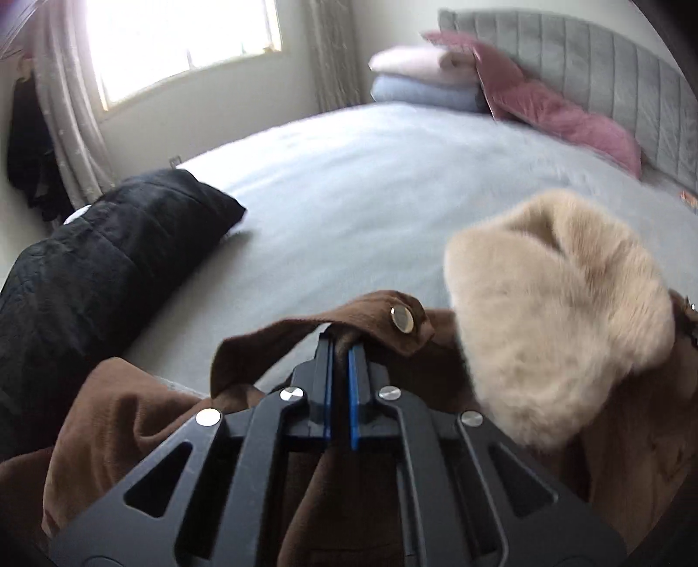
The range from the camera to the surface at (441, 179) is 40.2 centimeters.
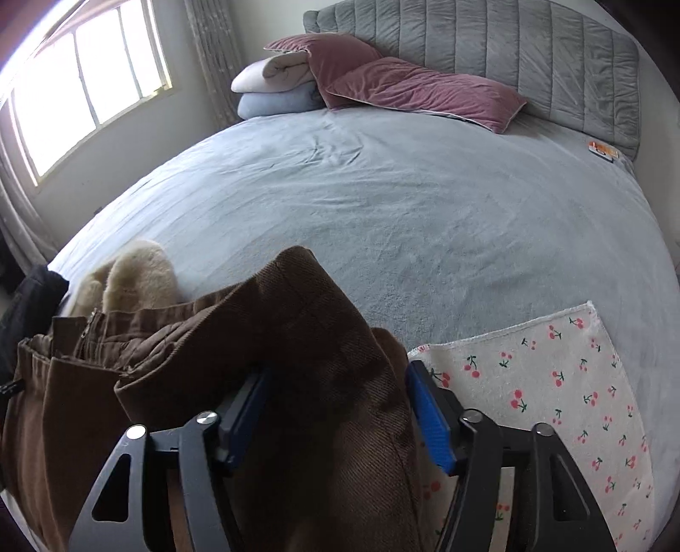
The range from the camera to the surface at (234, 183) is 44.8 centimeters.
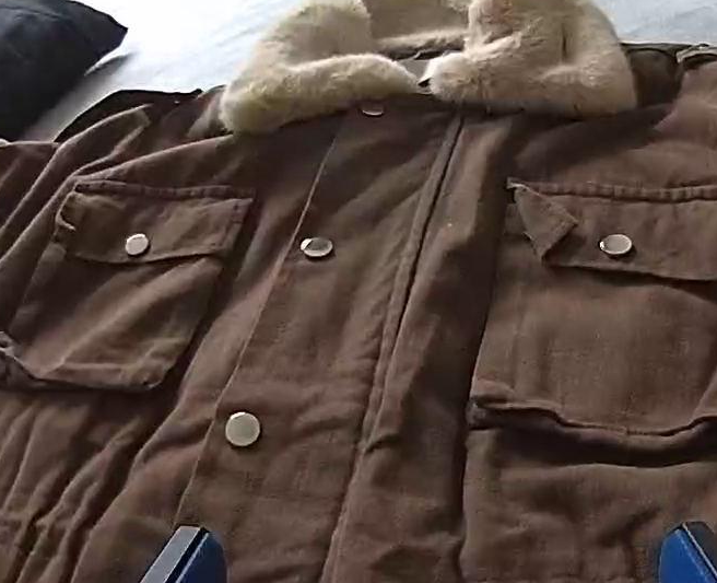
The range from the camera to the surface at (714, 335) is 23.6 centimeters.
